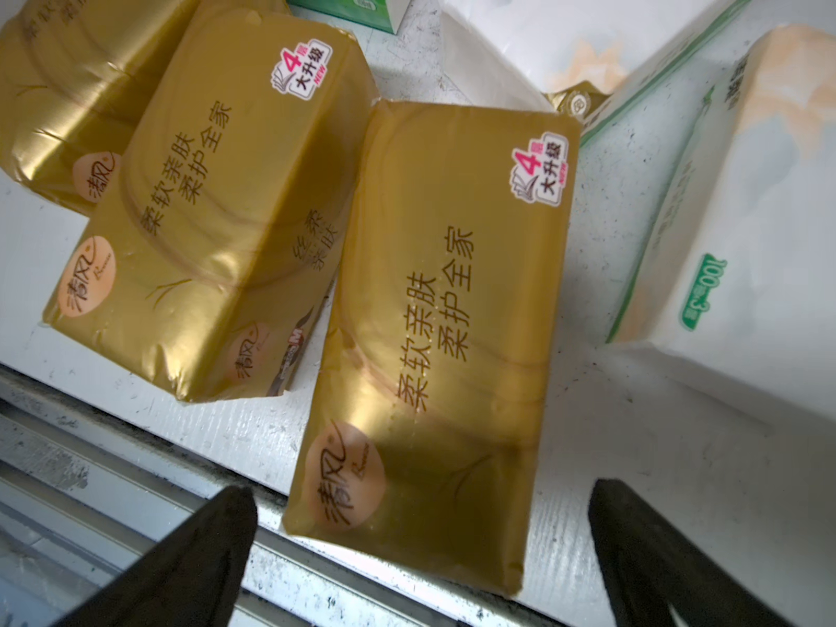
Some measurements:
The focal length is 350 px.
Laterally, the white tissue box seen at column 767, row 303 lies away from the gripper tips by 12.6 cm right.
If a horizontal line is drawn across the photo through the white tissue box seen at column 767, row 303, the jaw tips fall below it.
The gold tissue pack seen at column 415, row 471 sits 1.6 cm from the gripper's fingertips.
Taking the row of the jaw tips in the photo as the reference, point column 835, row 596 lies below it.
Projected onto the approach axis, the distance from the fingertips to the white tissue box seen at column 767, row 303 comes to 5.1 cm.
